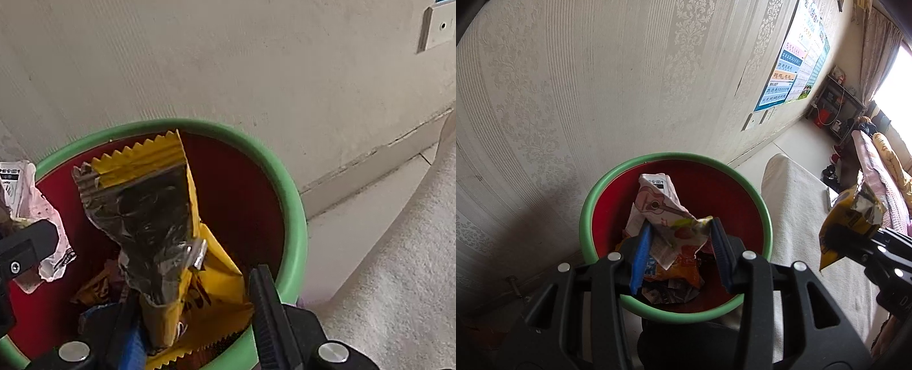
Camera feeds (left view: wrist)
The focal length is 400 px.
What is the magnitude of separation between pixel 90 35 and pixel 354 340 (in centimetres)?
34.4

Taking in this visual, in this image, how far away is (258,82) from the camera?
1.630 ft

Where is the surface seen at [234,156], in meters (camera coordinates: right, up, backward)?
(0.005, 0.023, -0.322)

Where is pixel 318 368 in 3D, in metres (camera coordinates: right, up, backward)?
(0.019, -0.038, -0.076)

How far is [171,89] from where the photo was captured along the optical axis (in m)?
0.442

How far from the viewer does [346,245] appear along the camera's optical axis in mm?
758

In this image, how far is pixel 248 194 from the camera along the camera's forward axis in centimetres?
32.6

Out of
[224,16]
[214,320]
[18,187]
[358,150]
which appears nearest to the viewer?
[214,320]

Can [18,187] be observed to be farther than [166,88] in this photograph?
No

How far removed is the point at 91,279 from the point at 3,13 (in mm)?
290

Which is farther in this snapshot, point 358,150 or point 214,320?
point 358,150

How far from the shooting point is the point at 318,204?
78.9 centimetres

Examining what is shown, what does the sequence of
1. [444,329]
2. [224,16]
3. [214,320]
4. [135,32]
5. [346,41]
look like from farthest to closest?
[346,41] → [224,16] → [135,32] → [444,329] → [214,320]

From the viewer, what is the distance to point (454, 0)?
54.9cm

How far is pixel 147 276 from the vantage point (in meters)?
0.088

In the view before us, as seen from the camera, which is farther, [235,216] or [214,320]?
[235,216]

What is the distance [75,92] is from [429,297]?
373mm

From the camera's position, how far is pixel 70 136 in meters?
0.421

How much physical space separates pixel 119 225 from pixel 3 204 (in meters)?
0.142

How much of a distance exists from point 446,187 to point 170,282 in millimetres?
273

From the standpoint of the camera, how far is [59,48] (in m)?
0.343

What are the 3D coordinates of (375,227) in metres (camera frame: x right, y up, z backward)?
(0.300, -0.088, -0.770)

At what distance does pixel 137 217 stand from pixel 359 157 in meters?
0.722
